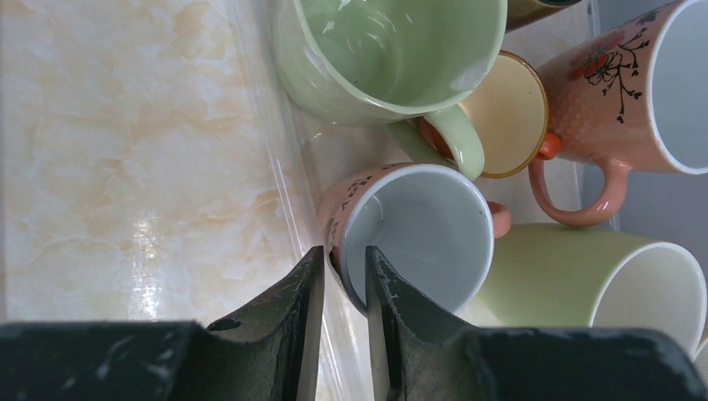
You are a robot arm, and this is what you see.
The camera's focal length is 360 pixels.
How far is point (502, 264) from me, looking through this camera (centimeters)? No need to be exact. 22 centimeters.
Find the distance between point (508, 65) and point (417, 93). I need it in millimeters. 53 millimeters.
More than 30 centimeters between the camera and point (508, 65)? Nope.
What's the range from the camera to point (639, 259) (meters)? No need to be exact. 0.18 meters.
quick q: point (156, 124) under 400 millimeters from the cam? Yep.
